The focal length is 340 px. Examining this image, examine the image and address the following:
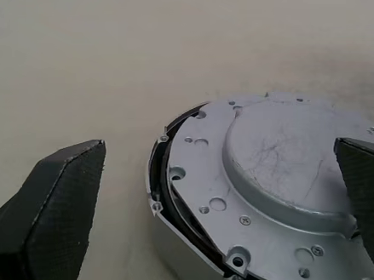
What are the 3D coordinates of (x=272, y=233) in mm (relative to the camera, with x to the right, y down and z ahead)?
(24, 26, 94)

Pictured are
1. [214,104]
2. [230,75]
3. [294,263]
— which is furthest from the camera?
[230,75]

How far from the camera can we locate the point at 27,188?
0.220 feet

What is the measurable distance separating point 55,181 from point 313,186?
0.071 metres

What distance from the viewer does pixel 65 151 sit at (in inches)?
3.32

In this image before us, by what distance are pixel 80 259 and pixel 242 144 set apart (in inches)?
2.38

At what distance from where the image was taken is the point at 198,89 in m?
0.214

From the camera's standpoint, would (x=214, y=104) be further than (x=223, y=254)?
Yes

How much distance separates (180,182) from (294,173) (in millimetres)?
35

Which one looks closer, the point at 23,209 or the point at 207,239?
the point at 23,209

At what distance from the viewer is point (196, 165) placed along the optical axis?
4.45 inches

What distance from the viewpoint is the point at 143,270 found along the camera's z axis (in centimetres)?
12.3

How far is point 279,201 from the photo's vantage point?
0.307 ft

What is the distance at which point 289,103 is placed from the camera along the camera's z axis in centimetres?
14.0

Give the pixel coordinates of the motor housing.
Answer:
[187,259]

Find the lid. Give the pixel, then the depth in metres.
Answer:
(277, 162), 0.105 metres

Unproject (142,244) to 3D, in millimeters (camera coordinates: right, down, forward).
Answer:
(-17, 40, 130)

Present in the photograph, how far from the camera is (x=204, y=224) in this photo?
0.096 m
